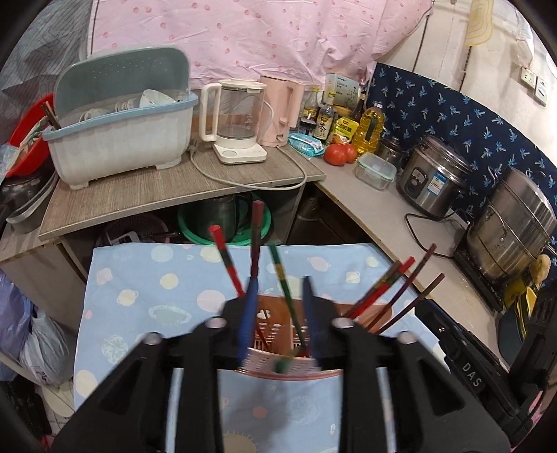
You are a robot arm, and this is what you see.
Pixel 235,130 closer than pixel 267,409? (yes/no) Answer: no
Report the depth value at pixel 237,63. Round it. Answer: 58 cm
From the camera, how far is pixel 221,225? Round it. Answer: 72 cm
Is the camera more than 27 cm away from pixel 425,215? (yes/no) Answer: yes
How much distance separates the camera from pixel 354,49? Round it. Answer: 72 cm
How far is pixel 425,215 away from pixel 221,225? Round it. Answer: 75 cm
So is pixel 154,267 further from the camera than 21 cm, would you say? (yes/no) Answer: yes
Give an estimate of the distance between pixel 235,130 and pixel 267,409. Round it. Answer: 63 cm
